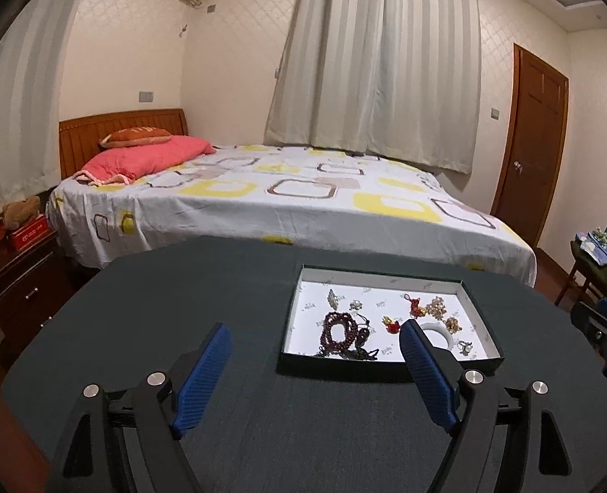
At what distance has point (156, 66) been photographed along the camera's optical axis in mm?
1414

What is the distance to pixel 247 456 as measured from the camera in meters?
0.192

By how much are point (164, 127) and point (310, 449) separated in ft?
7.321

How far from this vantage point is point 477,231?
0.606 metres

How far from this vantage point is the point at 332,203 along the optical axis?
710 mm

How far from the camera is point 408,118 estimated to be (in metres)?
1.633

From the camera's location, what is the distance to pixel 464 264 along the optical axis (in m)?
0.622

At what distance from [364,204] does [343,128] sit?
1.328 meters

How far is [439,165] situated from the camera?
1753mm

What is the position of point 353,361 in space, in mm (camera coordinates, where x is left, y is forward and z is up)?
(-59, 278, -137)

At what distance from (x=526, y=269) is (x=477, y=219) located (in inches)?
9.85

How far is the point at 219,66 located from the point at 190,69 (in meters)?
0.298

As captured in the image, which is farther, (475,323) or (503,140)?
(503,140)

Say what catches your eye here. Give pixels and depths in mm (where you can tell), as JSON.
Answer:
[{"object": "tray", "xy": [482, 326], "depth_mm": 346}, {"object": "bangle", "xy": [440, 334]}]

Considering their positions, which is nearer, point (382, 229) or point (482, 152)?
point (382, 229)

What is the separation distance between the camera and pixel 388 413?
0.244 m

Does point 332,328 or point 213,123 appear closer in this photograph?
point 332,328

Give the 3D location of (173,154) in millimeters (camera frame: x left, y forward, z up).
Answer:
(732, 1248, 523)
